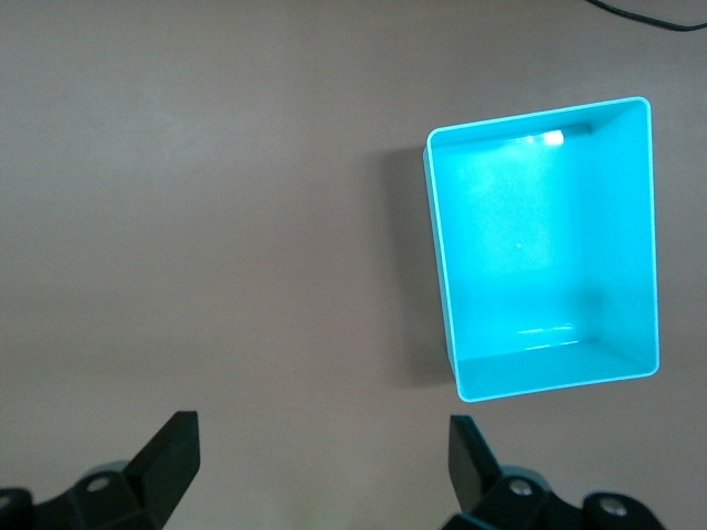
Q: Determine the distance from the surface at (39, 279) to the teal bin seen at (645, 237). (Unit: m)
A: 0.789
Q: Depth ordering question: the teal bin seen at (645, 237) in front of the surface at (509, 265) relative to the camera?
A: Yes
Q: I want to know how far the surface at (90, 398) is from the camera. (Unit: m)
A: 0.621
